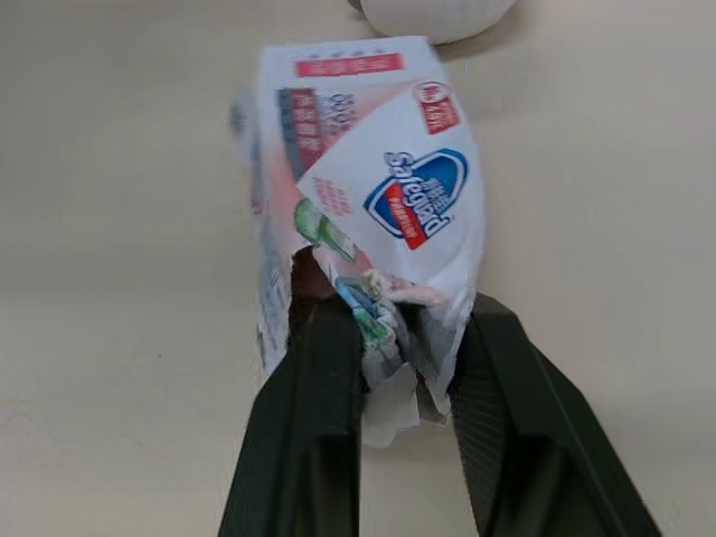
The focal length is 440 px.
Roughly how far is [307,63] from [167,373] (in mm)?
96

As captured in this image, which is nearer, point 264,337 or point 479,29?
point 264,337

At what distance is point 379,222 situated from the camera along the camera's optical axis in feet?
0.30

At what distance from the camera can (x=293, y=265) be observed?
91mm

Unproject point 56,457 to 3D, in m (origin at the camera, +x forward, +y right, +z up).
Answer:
(0.117, -0.083, -0.051)

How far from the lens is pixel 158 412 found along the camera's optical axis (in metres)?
0.12

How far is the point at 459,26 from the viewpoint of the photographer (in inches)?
6.57

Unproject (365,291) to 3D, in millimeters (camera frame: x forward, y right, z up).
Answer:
(81, 1, -4)

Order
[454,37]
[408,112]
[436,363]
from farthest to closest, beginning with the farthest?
[454,37] → [408,112] → [436,363]

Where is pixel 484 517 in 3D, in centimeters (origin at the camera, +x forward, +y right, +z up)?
(6.9, 2.0, -3.9)

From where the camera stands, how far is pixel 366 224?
3.58 inches

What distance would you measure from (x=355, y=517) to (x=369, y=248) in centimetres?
4.7

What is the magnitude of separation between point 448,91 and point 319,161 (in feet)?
0.13

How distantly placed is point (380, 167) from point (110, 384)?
99mm

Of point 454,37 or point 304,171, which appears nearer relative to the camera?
point 304,171

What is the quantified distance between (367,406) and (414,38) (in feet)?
0.34

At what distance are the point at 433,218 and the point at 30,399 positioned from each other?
0.414ft

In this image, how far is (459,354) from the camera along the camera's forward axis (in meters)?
0.08

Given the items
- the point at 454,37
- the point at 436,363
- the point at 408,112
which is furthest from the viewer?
the point at 454,37

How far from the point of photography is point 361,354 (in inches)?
2.92

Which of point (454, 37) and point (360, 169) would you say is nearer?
point (360, 169)

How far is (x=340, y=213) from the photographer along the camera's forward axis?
3.66 inches

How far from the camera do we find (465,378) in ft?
0.25
